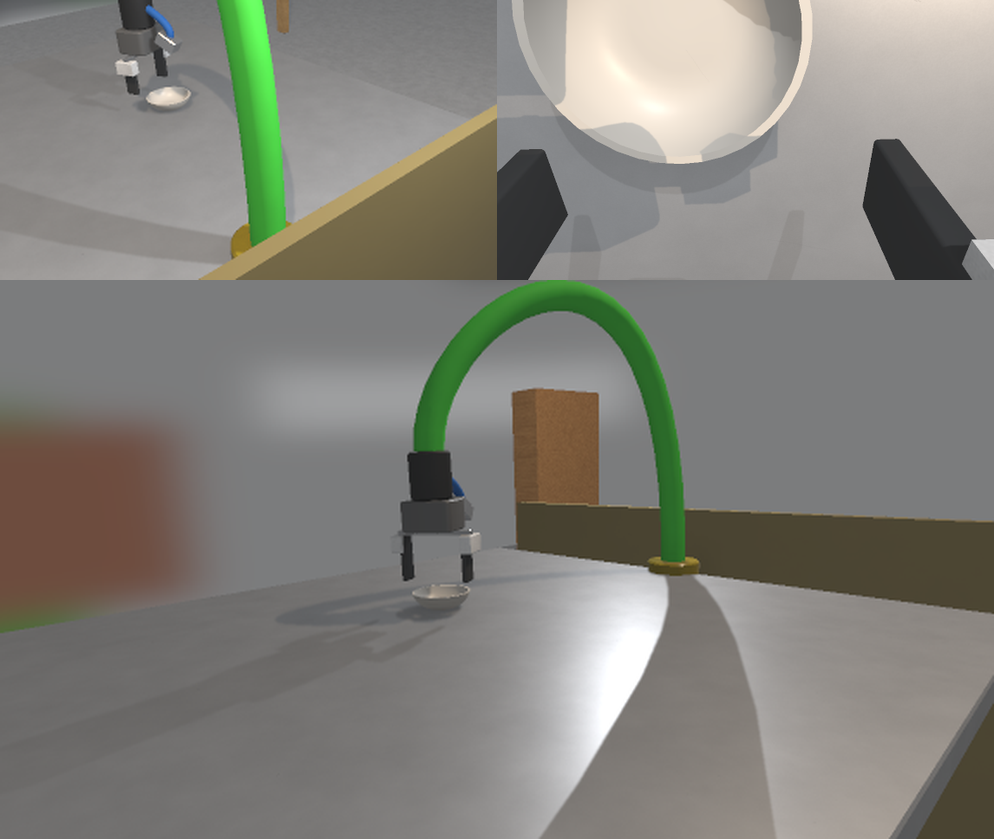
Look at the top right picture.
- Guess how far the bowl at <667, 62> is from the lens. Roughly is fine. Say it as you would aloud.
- Thirteen centimetres.
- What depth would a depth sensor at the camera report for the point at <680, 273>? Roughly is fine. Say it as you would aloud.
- Nineteen centimetres.
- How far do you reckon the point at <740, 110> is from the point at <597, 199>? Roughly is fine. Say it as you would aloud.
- Eight centimetres.
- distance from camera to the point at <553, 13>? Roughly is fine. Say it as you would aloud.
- Eleven centimetres.
